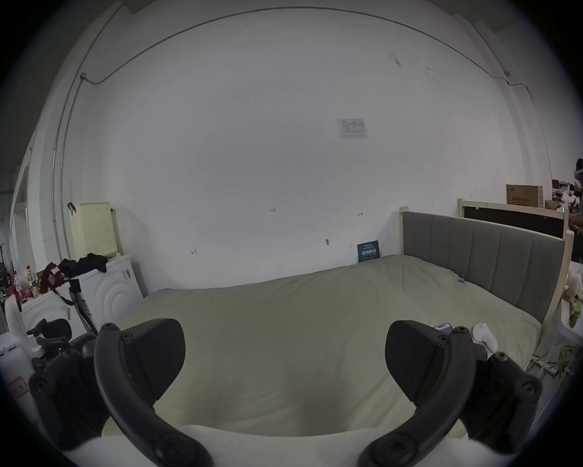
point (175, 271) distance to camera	122.8 centimetres
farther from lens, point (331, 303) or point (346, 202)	Point (346, 202)
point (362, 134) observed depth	114.7 centimetres
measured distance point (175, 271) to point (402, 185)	191.6 centimetres
